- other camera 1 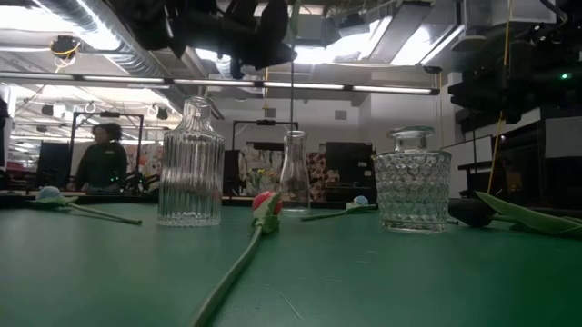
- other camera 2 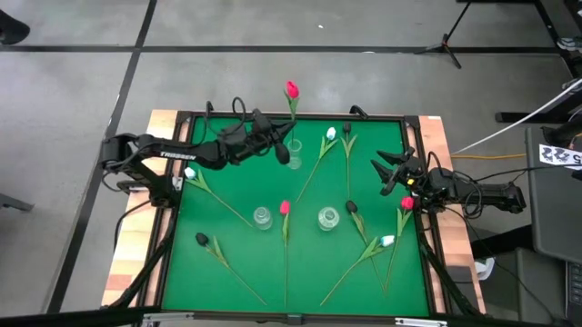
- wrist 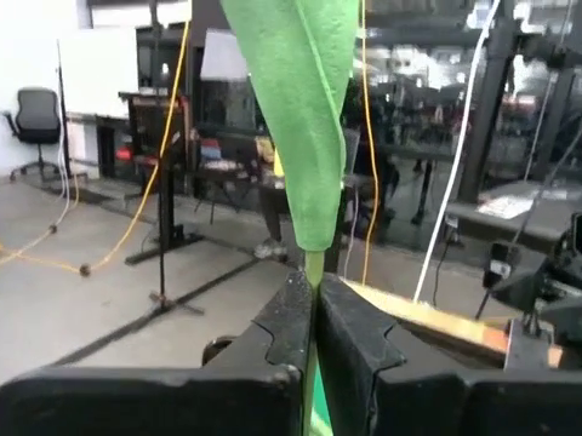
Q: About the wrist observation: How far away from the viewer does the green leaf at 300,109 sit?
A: 0.3 feet
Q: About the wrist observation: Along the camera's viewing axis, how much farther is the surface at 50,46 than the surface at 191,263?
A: 4.4 feet
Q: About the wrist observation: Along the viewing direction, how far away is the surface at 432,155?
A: 10.6 feet
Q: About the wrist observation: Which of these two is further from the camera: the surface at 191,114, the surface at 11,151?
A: the surface at 11,151
